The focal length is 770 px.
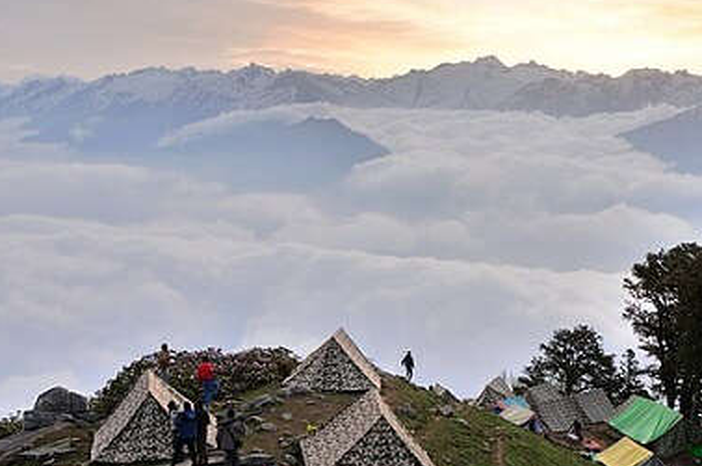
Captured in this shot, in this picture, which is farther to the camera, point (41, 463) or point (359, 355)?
point (359, 355)

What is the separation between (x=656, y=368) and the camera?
197 ft

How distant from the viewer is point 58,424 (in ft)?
119

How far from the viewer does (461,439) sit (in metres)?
31.7

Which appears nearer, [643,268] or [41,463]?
[41,463]

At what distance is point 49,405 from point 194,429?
1493cm

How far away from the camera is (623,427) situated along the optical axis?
54.4m

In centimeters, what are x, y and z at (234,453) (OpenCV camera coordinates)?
(-348, 686, 2475)

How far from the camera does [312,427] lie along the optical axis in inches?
1184

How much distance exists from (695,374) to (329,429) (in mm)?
36230

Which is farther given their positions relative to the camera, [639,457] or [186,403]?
[639,457]

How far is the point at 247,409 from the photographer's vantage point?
32992 mm

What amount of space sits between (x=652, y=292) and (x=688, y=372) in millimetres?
7880

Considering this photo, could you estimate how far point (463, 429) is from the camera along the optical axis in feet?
109

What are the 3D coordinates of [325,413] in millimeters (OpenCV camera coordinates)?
(-948, 7571, 32924)

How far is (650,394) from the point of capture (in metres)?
67.8

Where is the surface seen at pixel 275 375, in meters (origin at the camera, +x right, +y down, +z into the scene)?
(-3.70, 7.36, 40.67)

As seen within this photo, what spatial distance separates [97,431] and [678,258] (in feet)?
142

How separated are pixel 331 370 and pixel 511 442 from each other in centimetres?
912

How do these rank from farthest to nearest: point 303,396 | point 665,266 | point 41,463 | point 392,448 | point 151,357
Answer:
point 665,266 > point 151,357 > point 303,396 > point 41,463 > point 392,448

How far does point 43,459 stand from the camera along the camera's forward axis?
30479 mm

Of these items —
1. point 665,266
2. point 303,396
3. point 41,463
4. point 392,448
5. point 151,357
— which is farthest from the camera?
point 665,266

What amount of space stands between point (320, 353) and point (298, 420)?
20.4 ft
